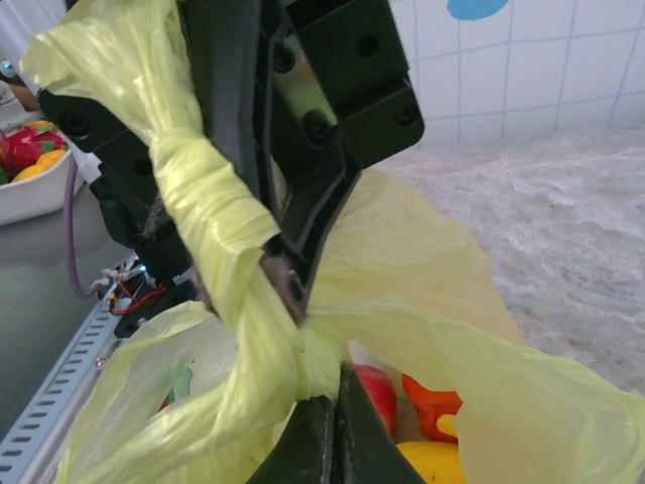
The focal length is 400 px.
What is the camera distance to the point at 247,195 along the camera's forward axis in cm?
6.3

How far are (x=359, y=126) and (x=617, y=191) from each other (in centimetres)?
47.2

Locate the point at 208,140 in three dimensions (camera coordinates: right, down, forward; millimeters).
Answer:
(-21, -18, 70)

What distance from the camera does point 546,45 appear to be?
0.576 m

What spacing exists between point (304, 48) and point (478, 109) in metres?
0.608

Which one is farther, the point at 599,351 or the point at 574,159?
the point at 574,159

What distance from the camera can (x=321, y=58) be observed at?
11.3 cm

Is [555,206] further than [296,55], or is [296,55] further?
[555,206]

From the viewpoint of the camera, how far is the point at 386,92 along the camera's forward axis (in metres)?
0.120

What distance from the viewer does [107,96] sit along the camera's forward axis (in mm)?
76

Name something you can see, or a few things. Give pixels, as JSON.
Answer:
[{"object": "fake fruits", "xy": [378, 393]}, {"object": "plastic bag", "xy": [423, 333]}]

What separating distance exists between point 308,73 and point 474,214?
405 millimetres

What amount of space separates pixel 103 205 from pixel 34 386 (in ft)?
0.604

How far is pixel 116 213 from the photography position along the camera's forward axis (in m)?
0.363

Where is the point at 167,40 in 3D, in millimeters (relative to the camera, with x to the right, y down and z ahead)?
(-31, -39, 76)

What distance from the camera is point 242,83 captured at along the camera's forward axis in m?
0.074

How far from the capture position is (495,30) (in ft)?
1.863

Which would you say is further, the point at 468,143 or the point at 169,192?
the point at 468,143
